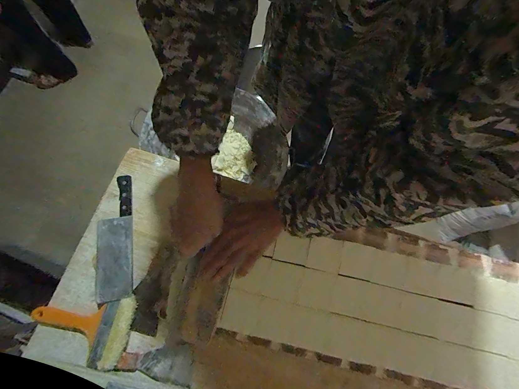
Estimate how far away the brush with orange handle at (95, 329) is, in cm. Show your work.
Edges: (30, 315), (133, 315)
Actual span ≈ 20.4 cm
Span in pixels = 133 - 30 = 103 px
Focal length ≈ 250 px
Depth = focal length · actual span / span in pixels = 250 · 20.4 / 103 = 49.5 cm
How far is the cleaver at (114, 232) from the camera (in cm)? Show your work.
Edges: (117, 178), (117, 300)
Actual span ≈ 27.0 cm
Span in pixels = 300 - 178 = 122 px
Depth = focal length · actual span / span in pixels = 250 · 27.0 / 122 = 55.3 cm
